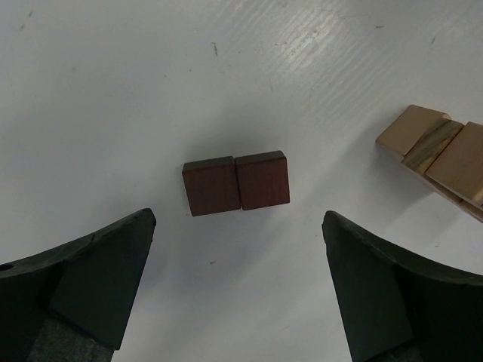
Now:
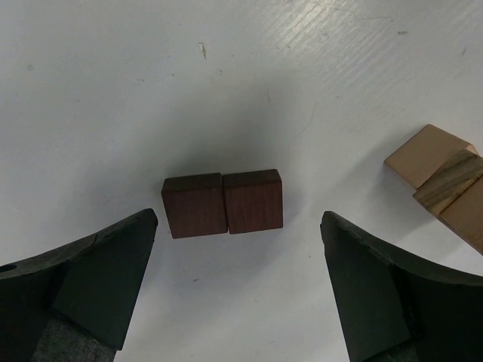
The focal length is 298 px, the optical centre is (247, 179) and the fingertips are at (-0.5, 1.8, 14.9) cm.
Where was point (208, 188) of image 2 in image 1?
[223, 165]
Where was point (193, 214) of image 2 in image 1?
[210, 191]
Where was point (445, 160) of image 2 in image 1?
[426, 129]
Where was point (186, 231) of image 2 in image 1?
[203, 209]
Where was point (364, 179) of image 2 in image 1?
[359, 158]
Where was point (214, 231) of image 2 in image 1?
[229, 207]
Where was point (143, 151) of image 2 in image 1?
[166, 138]
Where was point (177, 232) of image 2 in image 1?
[196, 210]
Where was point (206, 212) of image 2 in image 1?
[222, 189]
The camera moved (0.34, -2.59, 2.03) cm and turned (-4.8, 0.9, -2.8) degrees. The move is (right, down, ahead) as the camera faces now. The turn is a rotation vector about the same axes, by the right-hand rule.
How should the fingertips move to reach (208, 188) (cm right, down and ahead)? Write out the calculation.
In image 1: (223, 165)
Lens distortion: small
Without the rotation = (223, 165) rotated by (4.8, -0.9, 2.8) degrees = (219, 139)
Shift in y = 139 - 188 = -49 px
Pixels from centre = 139 - 179 = -40 px
Depth = (focal length · move down - pixels from centre · move ahead) / shift = (298 · (-2.59) - (-40) · 2.03) / (-49) = (-771.82 - (-81.2)) / (-49) = -690.62 / (-49) = 14.1 cm
Right of the camera = (x - centre x) · depth / focal length = (208 - 247) · 14.1 / 298 = -1.8 cm
Down from the camera = (y - centre y) · depth / focal length = (188 - 179) · 14.1 / 298 = 0.4 cm
From the fingertips = (right, down, depth) - fingertips = (-1.8, 0.4, 14.1) - (-0.5, 1.8, 14.9) = (-1.3, -1.4, -0.8) cm
Would closing now pinch that exact spot? maybe
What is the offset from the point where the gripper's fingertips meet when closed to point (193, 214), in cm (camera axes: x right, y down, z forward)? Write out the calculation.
In image 1: (210, 191)
Lens distortion: small
Without the rotation = (210, 191) rotated by (4.8, -0.9, 2.8) degrees = (205, 164)
Shift in y = 164 - 214 = -50 px
Pixels from centre = 164 - 179 = -15 px
Depth = (focal length · move down - pixels from centre · move ahead) / shift = (298 · (-2.59) - (-15) · 2.03) / (-50) = (-771.82 - (-30.45)) / (-50) = -741.37 / (-50) = 14.8 cm
Right of the camera = (x - centre x) · depth / focal length = (193 - 247) · 14.8 / 298 = -2.7 cm
Down from the camera = (y - centre y) · depth / focal length = (214 - 179) · 14.8 / 298 = 1.7 cm
From the fingertips = (right, down, depth) - fingertips = (-2.7, 1.7, 14.8) - (-0.5, 1.8, 14.9) = (-2.2, -0.1, -0.1) cm
Would closing now pinch that exact spot? maybe
